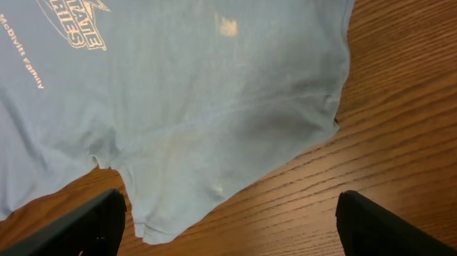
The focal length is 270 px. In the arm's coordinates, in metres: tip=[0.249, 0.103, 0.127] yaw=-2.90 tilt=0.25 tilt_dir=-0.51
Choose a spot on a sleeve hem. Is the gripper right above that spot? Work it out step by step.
Sleeve hem: at (157, 234)
Where the gripper would land: (260, 107)
Gap right in the picture: about -0.101 m
Gap up in the picture: about -0.141 m
Picture right, in the arm's axes = (cos(yaw), sin(yaw)) = (cos(-2.90), sin(-2.90)) = (-0.971, -0.239)
Picture up, in the arm's axes = (-sin(yaw), cos(yaw)) = (0.239, -0.971)
Move = gap right * picture right + gap up * picture up = -0.101 * (-0.971, -0.239) + (-0.141) * (0.239, -0.971) = (0.064, 0.161) m
Goal = tip + move = (0.249, 0.103) + (0.064, 0.161) = (0.313, 0.264) m
Distance to move = sqrt(0.064^2 + 0.161^2) = 0.173 m
Lined up (within 0.02 m)? 0.173 >= 0.02, so no
